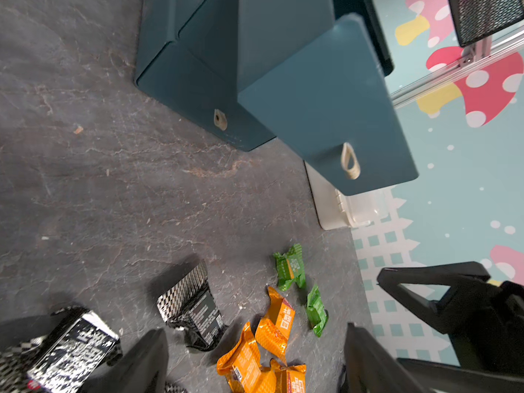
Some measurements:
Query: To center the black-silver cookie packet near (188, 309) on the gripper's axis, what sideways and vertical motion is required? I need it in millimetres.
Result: 59 mm to the left / 97 mm down.
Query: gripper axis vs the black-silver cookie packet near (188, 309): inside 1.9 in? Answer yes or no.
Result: No.
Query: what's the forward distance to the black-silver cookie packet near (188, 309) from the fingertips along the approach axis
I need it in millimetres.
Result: Approx. 103 mm.
